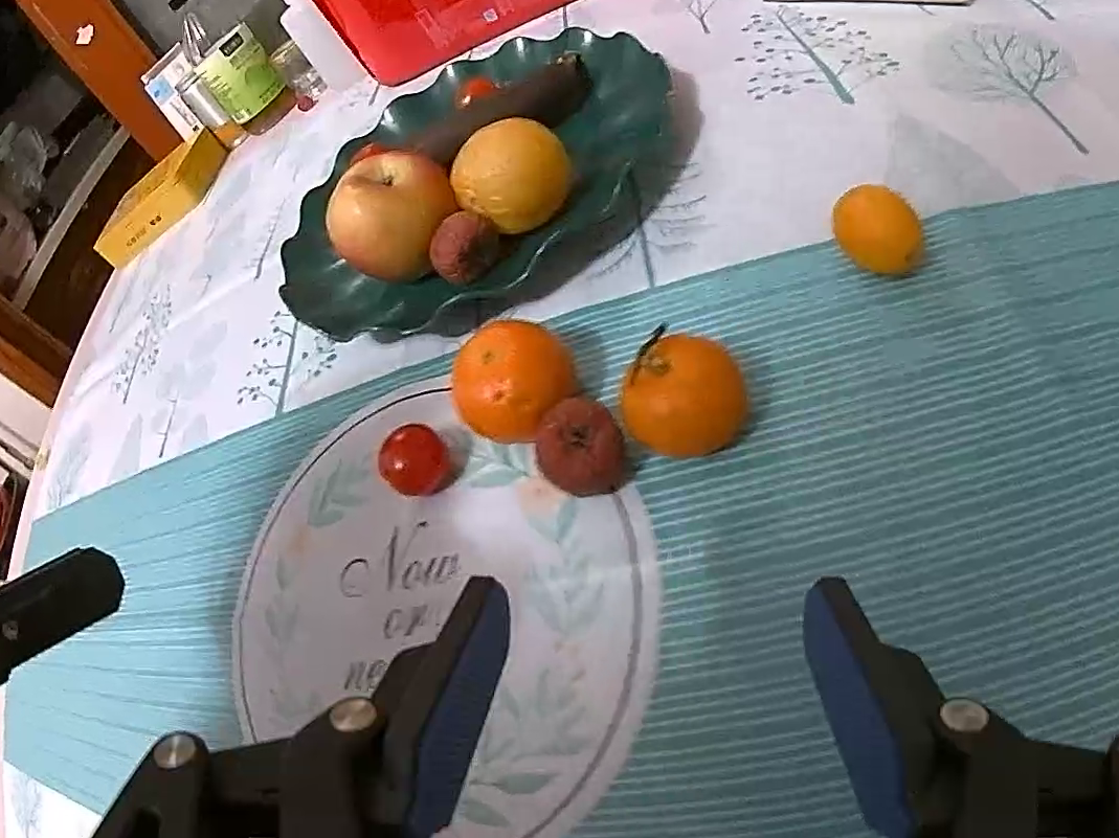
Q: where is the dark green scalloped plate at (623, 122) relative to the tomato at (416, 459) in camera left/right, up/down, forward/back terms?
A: right 7.2 cm, up 16.7 cm, forward 7.7 cm
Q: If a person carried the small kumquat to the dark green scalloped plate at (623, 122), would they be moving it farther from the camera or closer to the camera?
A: farther
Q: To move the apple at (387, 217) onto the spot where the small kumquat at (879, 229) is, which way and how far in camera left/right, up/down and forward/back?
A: right 19.6 cm, down 2.4 cm, back 5.1 cm
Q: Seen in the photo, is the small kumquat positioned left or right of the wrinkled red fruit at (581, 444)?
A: right
